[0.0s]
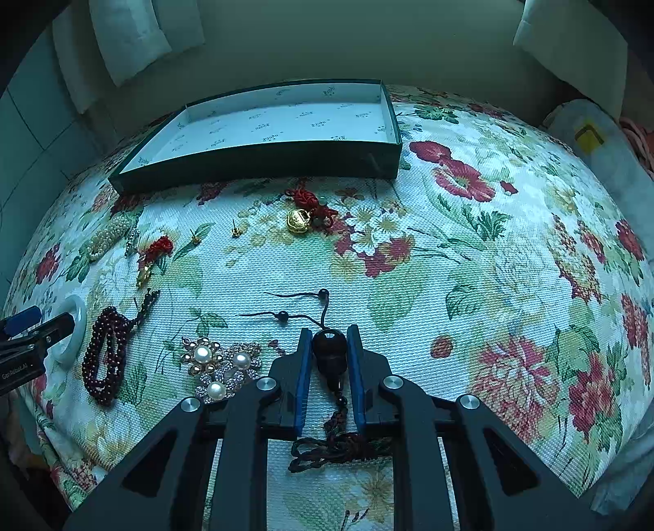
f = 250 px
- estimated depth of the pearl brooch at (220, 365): 4.4 inches
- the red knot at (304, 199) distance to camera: 6.9 inches
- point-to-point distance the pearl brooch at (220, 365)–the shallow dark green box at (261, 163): 6.4 inches
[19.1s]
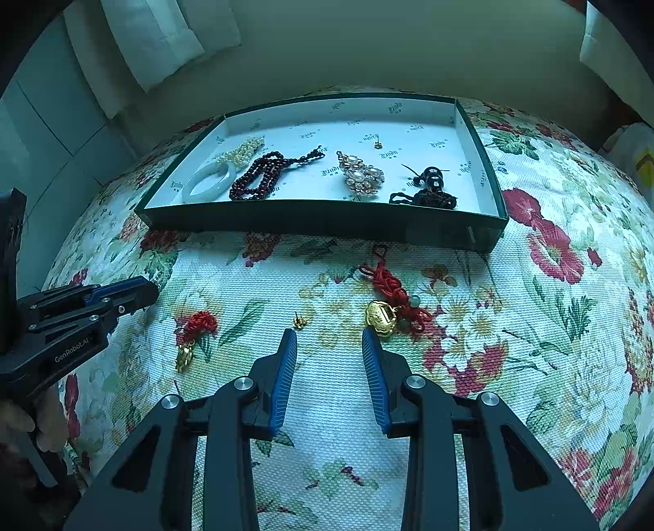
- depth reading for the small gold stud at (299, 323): 5.8 inches
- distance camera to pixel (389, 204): 5.3 inches
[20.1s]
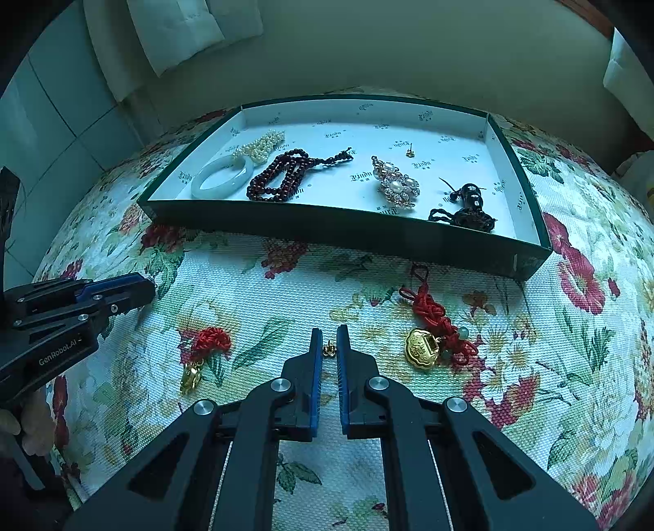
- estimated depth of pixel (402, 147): 8.8 inches
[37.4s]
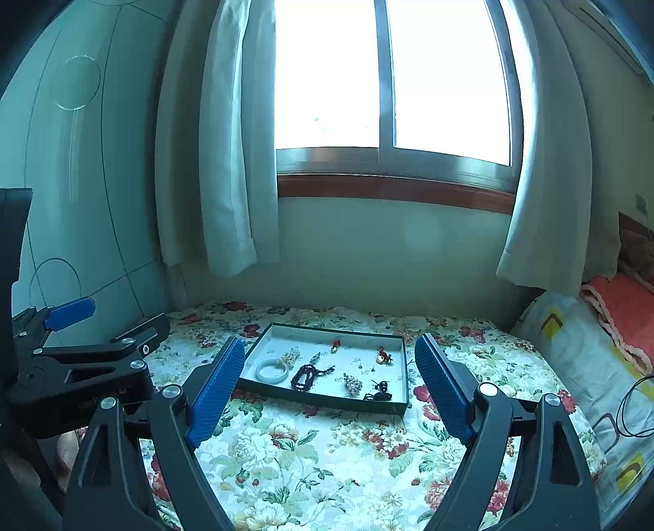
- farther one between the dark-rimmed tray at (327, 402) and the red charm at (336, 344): The red charm
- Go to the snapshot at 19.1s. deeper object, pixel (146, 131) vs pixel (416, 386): Pixel (146, 131)
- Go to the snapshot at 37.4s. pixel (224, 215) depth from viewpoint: 23.1 inches
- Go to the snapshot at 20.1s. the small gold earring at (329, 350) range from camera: 5.0 inches
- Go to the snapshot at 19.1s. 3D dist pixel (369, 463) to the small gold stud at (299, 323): 3.5 inches
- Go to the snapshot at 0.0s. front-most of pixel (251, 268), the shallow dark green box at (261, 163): Pixel (251, 268)
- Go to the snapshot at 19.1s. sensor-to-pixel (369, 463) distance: 3.8 inches
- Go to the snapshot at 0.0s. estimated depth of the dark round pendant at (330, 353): 4.3 inches
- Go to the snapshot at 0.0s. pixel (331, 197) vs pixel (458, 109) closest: Pixel (331, 197)
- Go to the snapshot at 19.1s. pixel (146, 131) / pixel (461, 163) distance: 35.0 inches
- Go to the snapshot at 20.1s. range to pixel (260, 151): 9.1 inches
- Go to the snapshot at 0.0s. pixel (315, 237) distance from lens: 6.6 inches
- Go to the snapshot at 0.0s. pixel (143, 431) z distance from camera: 3.9 inches
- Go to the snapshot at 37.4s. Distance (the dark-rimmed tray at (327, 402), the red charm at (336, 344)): 7.7 inches
